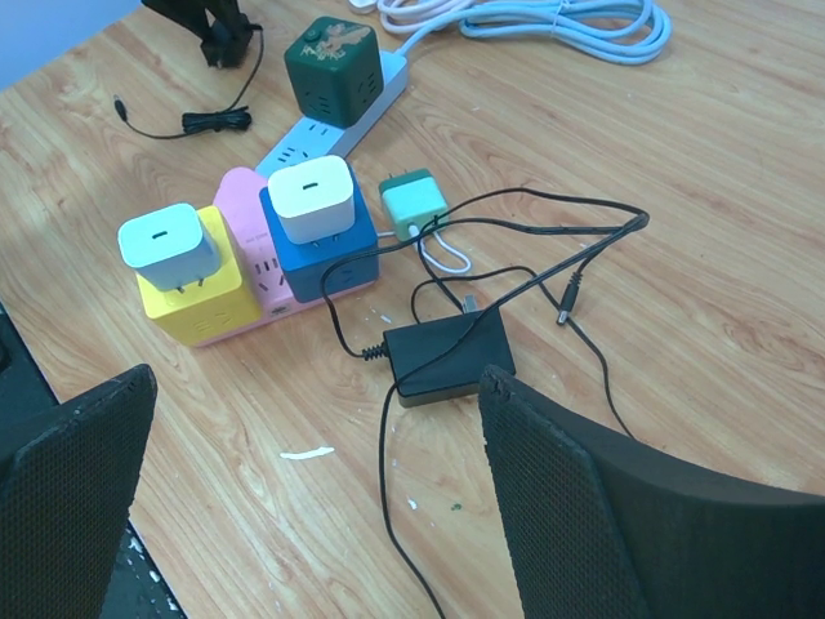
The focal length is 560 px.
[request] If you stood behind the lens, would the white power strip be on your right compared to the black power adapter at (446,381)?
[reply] No.
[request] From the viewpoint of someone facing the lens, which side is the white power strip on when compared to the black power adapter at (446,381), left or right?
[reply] Right.
